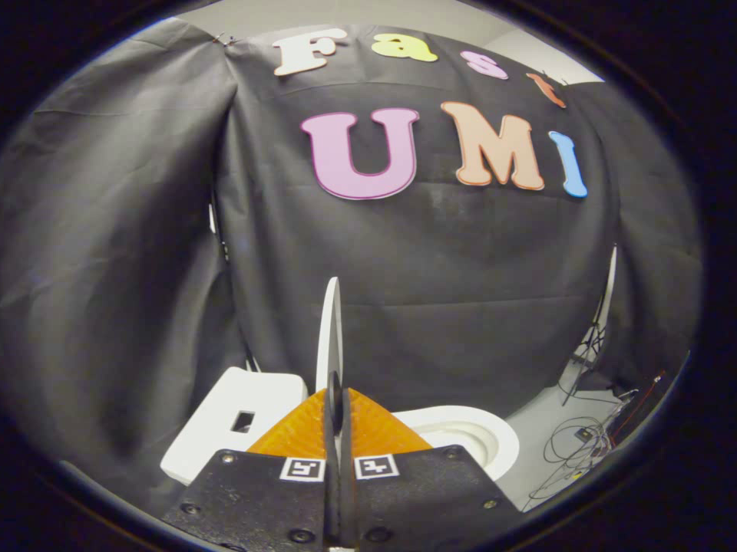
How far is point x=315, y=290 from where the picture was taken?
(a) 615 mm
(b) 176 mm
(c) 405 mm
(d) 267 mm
(a) 615 mm

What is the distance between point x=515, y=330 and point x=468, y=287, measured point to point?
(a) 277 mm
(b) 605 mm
(a) 277 mm

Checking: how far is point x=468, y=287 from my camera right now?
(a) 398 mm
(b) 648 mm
(b) 648 mm

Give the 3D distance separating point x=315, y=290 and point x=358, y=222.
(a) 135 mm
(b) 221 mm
(b) 221 mm

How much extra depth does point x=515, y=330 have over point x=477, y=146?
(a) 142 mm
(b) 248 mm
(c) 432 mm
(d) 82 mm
(a) 142 mm

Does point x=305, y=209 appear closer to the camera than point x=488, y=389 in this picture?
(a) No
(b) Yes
(b) Yes

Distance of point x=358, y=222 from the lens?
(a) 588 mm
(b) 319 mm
(a) 588 mm

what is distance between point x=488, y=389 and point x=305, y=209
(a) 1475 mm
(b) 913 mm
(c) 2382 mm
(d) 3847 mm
(b) 913 mm

